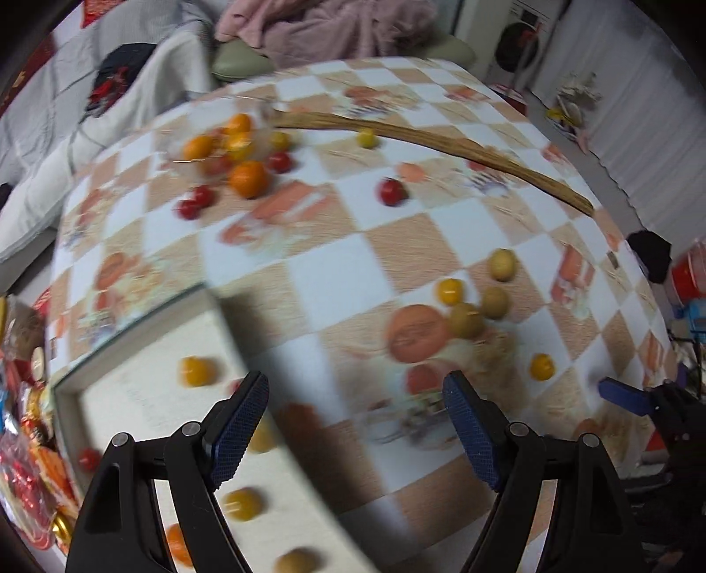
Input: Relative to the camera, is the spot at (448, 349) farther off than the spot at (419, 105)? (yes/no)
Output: no
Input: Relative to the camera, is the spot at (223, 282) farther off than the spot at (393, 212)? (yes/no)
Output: no
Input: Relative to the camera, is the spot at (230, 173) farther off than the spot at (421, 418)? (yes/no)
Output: yes
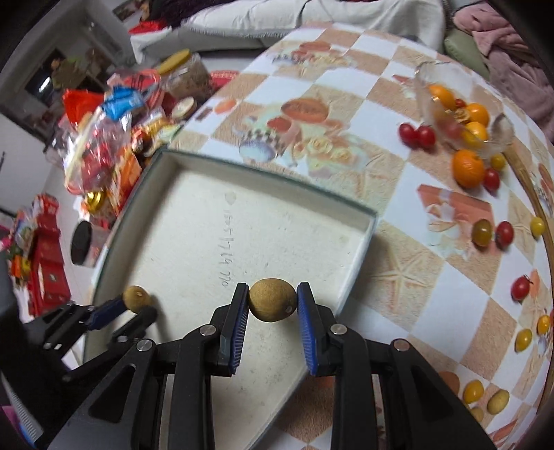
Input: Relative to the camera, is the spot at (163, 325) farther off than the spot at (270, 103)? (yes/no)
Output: no
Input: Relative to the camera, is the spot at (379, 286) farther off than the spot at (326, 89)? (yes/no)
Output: no
